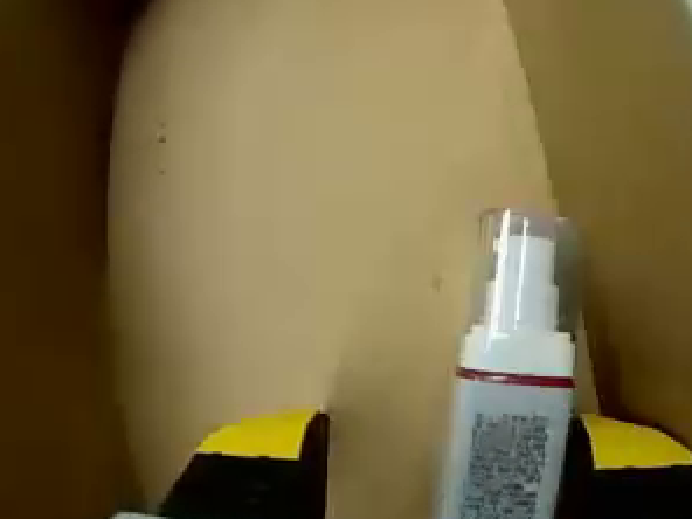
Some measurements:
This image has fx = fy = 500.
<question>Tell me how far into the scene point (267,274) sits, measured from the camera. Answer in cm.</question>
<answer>14.6 centimeters</answer>
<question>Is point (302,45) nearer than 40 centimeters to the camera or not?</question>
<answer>yes</answer>
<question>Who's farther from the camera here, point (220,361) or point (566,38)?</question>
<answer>point (220,361)</answer>
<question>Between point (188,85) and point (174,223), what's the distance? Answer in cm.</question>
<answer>4.9 centimeters</answer>
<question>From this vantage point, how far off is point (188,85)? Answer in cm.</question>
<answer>16.1 centimeters</answer>
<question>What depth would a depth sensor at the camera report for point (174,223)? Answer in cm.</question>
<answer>15.3 centimeters</answer>
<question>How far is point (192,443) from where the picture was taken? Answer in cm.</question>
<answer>14.3 centimeters</answer>
